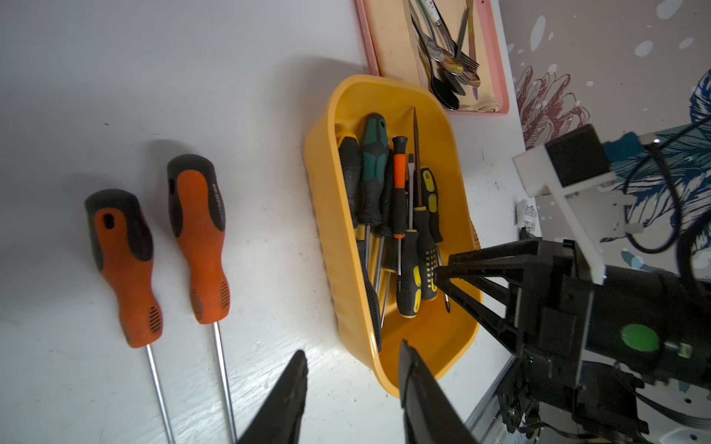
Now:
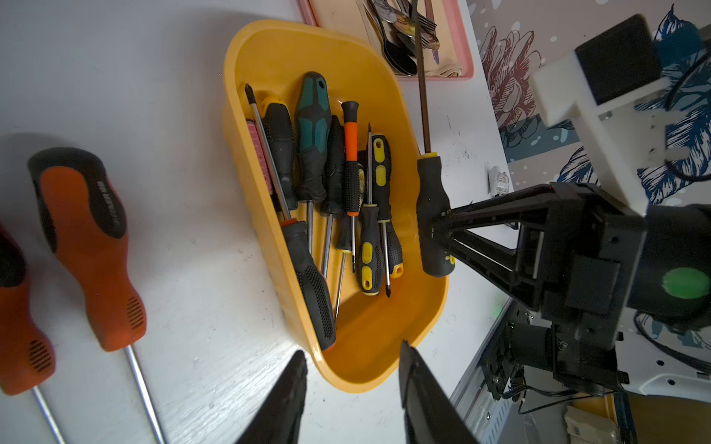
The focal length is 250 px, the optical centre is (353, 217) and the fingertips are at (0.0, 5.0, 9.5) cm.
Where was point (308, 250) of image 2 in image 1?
[365, 266]
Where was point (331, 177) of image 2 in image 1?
[384, 203]
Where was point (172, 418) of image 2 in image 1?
[236, 391]
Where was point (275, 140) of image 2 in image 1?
[346, 168]
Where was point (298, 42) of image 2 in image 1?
[372, 85]
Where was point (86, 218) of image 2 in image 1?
[205, 213]
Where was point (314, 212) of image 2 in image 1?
[370, 234]
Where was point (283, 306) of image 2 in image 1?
[336, 310]
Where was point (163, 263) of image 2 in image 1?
[242, 256]
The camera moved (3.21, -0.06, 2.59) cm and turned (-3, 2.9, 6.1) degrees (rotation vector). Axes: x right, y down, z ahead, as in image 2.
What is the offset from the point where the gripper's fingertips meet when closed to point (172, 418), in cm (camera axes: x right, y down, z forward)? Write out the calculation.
Same point in image 1: (236, 391)
Lens distortion: small
With the camera's turn undone = (236, 391) rotated by (3, -2.9, -6.1) degrees = (243, 388)
Parallax in x = 243 - 172 = 71 px
Pixels from centre = 243 - 353 = -110 px
Depth = (focal length · move right - pixels from centre · move ahead) / parallax = (250 · 3.21 - (-110) · 2.59) / 71 = (802.5 - (-284.9)) / 71 = 1087.4 / 71 = 15.3 cm
Right of the camera ≈ -11.1 cm
Down from the camera ≈ 11.6 cm
Offset = (right, down, depth) - fingertips = (-11.1, 11.6, 15.3) - (0.0, 5.0, 9.5) = (-11.1, 6.6, 5.8) cm
If I closed now, would that point be between the fingertips? no
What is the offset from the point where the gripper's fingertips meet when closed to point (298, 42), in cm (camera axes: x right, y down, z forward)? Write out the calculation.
Same point in image 1: (372, 85)
Lens distortion: small
With the camera's turn undone = (372, 85) rotated by (3, -2.9, -6.1) degrees = (344, 67)
Parallax in x = 344 - 298 = 46 px
Pixels from centre = 344 - 353 = -9 px
Depth = (focal length · move right - pixels from centre · move ahead) / parallax = (250 · 3.21 - (-9) · 2.59) / 46 = (802.5 - (-23.31)) / 46 = 825.81 / 46 = 18.0 cm
Right of the camera ≈ -4.0 cm
Down from the camera ≈ -11.9 cm
Offset = (right, down, depth) - fingertips = (-4.0, -11.9, 18.0) - (0.0, 5.0, 9.5) = (-4.0, -16.9, 8.5) cm
If I closed now, would that point be between the fingertips? no
